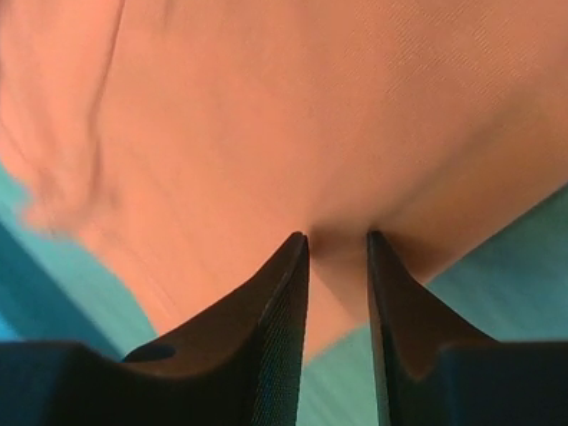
Query: Point 125,228 nearer to the lens than point 278,33? Write 1 for yes and 0 for no.
Result: 0
Query: distance camera point 476,224
[inches] Leave out the unit.
Result: 4.9
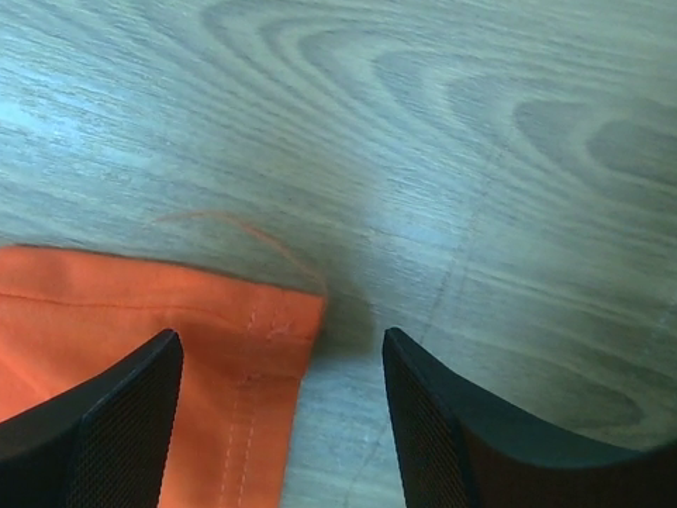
Query: Point 128,473 nearer to the lens than point 308,313? Write 1 for yes and 0 for no.
Result: 1
Query: distance camera point 59,339
[inches] Leave out the unit.
Result: 6.1
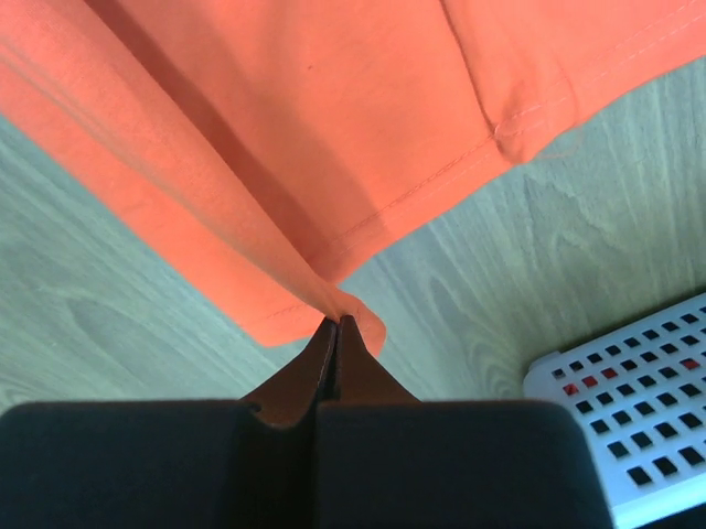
Query: Point 580,148 nearer to the lens than point 316,107? Write 1 for yes and 0 for no.
Result: 0
Query: distance camera point 481,320
[inches] Leave out the unit.
Result: 9.3
